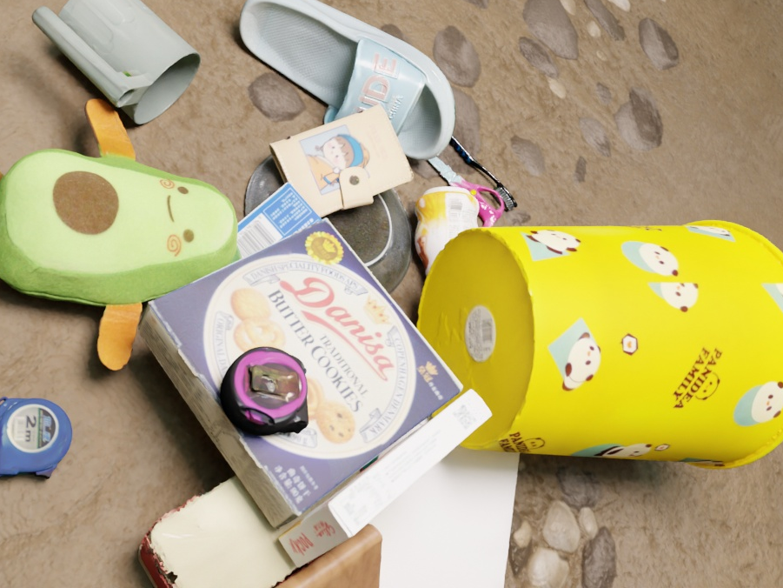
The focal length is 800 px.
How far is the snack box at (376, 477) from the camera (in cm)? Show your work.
Endpoints: (288, 556), (485, 402)
True span: about 17.5 cm
Span in pixels = sqrt((485 - 288)^2 + (556 - 402)^2) = 250 px
Distance = focal length * true span / span in pixels = 800 * 17.5 / 250 = 56.0 cm
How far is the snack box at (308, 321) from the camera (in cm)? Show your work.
Endpoints: (222, 268), (370, 464)
True span: about 18.6 cm
Span in pixels = sqrt((370 - 222)^2 + (464 - 268)^2) = 246 px
Distance = focal length * true span / span in pixels = 800 * 18.6 / 246 = 60.5 cm
